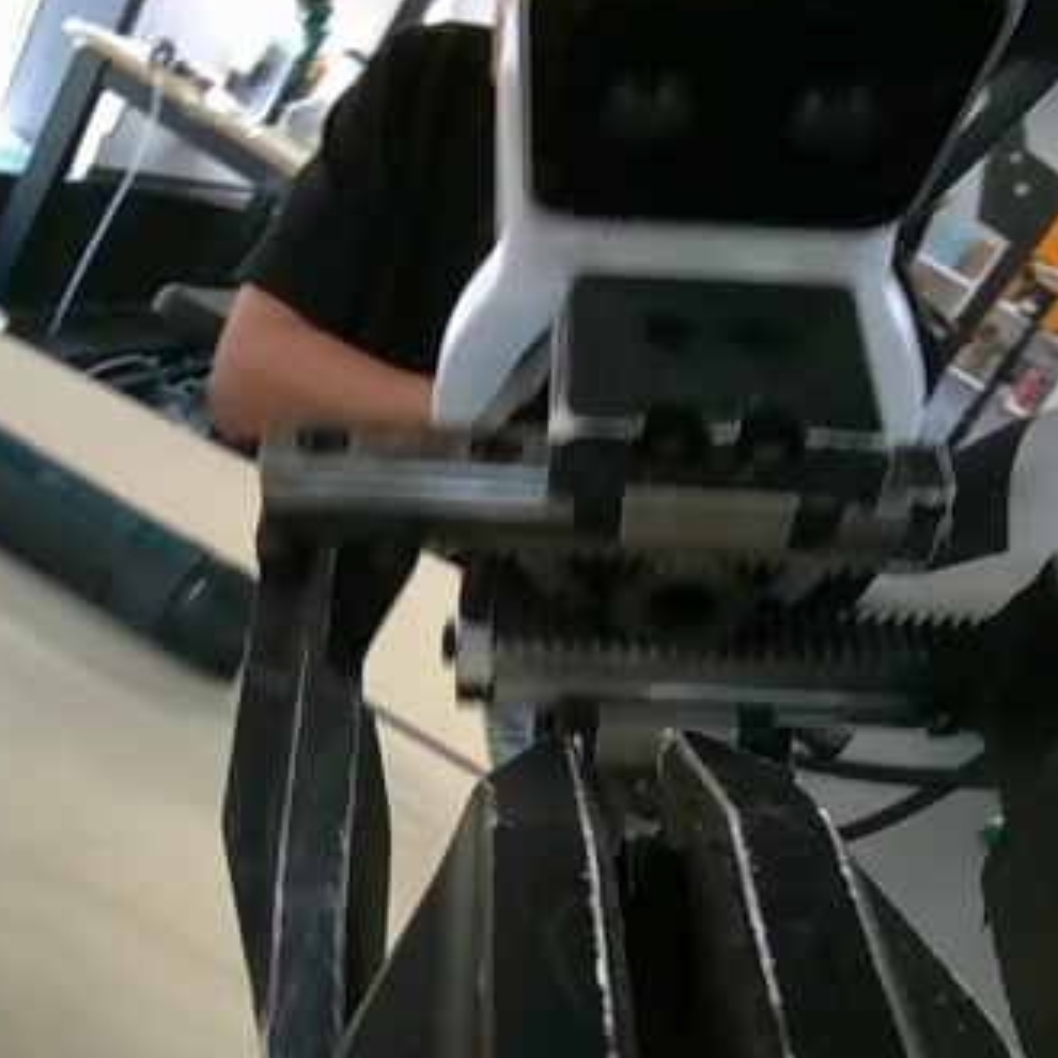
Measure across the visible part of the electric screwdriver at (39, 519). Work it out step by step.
Actual size ≈ 3.7 cm
Endpoints: (16, 560), (70, 469)
Size in the image = √((70 − 16)² + (560 − 469)²) = 106 px
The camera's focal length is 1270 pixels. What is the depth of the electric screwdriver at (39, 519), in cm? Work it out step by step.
Distance = focal length × actual size / size in the image = 1270 × 3.7 / 106 = 44.3 cm
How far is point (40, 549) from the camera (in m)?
0.43
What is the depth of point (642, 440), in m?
0.12
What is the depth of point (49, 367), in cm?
61.8
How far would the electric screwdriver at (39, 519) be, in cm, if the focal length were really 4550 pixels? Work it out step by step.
Distance = focal length × actual size / size in the image = 4550 × 3.7 / 106 = 158.8 cm
